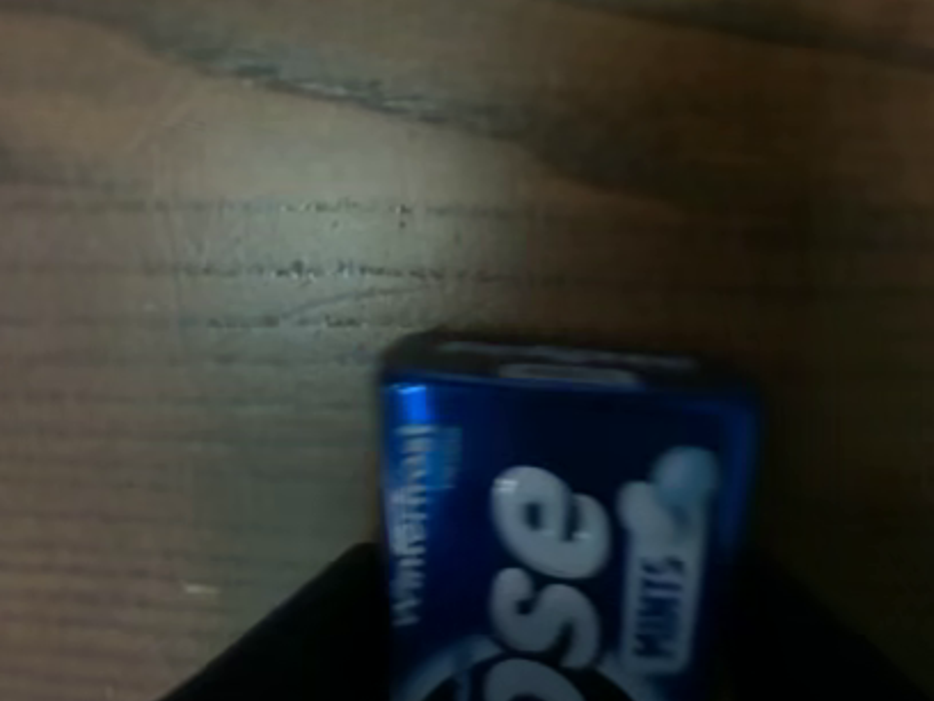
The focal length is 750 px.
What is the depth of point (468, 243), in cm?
8.8
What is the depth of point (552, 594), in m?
0.07
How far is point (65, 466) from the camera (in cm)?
9.2
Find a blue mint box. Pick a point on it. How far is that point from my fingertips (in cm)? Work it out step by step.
Where the fingertips would meet: pixel (570, 551), depth ≈ 9.9 cm
Blue mint box: pixel (568, 509), depth ≈ 7.2 cm
Forward = object depth − fingertip depth = 7.2 − 9.9 = -2.7 cm
Right of the fingertips ≈ 0.0 cm
Down from the fingertips ≈ -1.3 cm
Straight-line distance = √(forward² + right² + down²) = √((-2.7)² + 0.0² + (-1.3)²) = 3.0 cm
